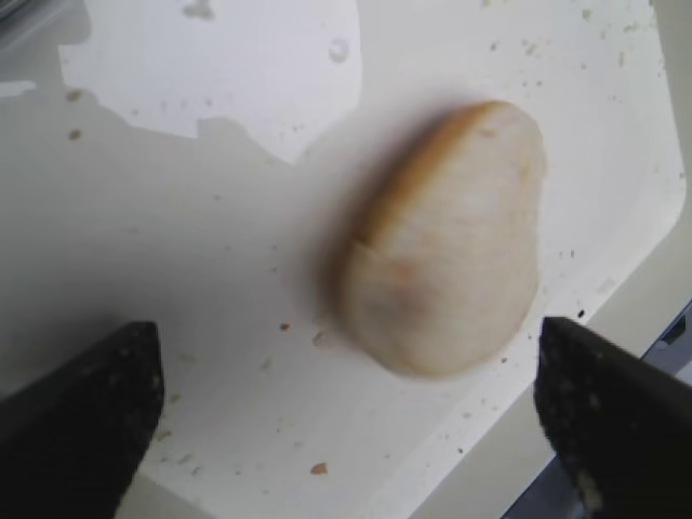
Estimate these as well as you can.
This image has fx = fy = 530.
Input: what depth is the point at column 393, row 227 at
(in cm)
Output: 15
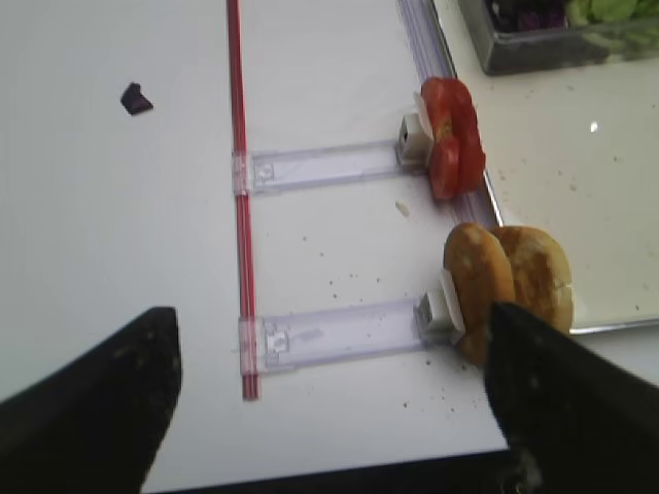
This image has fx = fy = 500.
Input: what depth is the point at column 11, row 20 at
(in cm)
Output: 49
